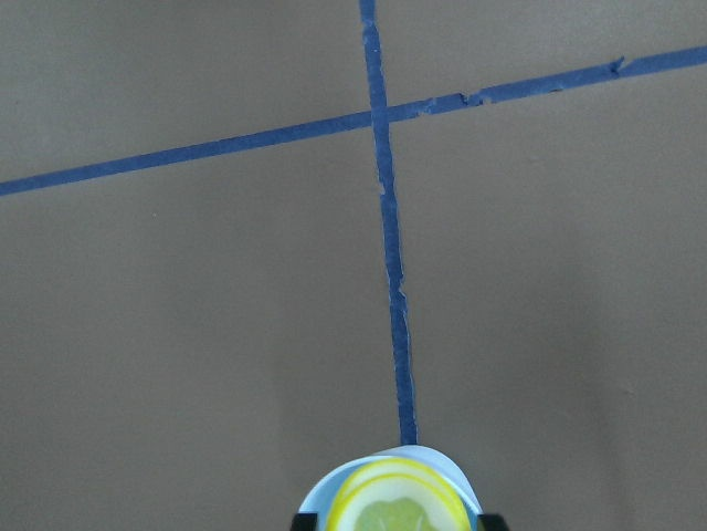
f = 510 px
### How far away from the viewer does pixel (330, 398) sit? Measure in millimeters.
It's roughly 283 millimeters from the lens.

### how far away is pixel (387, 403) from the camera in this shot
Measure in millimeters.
Roughly 275 millimeters.

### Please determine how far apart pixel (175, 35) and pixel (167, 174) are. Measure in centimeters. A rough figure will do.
10 centimeters

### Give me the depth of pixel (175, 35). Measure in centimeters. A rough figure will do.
Approximately 35 centimeters.

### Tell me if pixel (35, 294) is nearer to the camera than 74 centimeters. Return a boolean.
true

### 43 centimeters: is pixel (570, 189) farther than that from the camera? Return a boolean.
false

